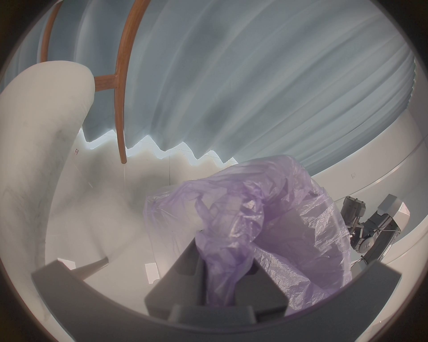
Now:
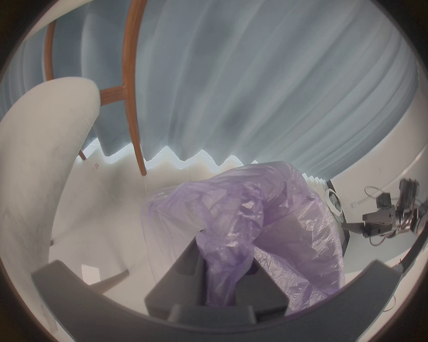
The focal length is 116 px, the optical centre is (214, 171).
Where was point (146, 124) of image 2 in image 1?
[131, 113]
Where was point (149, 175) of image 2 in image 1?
[129, 163]
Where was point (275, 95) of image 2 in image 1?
[256, 99]
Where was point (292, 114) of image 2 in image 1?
[271, 117]
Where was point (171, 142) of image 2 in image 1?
[153, 132]
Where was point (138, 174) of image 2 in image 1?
[118, 162]
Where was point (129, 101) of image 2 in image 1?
[119, 90]
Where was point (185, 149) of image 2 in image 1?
[166, 140]
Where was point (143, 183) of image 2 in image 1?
[122, 171]
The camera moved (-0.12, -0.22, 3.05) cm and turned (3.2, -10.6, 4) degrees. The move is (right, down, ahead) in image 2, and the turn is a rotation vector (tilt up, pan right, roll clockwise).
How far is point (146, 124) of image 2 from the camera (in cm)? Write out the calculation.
Same point in image 1: (131, 113)
Lens distortion: too large to triangulate
Depth ≈ 32.2 cm
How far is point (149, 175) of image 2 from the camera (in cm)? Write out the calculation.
Same point in image 1: (129, 163)
Lens distortion: too large to triangulate
Depth ≈ 48.5 cm
